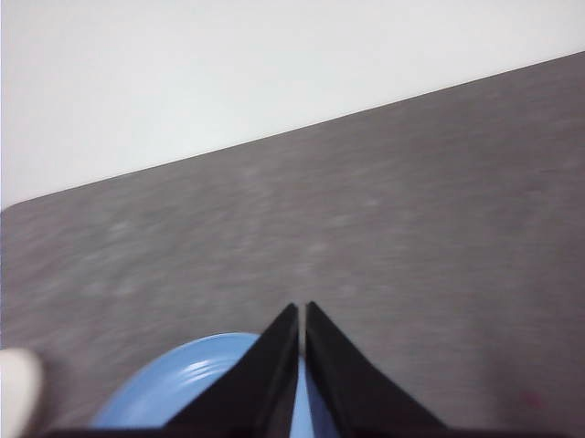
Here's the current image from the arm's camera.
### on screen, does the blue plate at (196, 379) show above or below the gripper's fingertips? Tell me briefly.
The blue plate at (196, 379) appears below the gripper's fingertips in the picture.

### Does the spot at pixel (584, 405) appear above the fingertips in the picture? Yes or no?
No.

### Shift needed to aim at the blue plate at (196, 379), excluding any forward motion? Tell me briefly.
The offset is 0.090 meters to the left and 0.188 meters down.

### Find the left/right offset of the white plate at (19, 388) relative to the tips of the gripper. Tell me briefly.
0.278 meters to the left.

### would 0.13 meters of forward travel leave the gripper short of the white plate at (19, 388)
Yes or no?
yes

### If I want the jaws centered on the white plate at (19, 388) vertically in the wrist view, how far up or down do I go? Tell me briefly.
About 0.233 meters down.

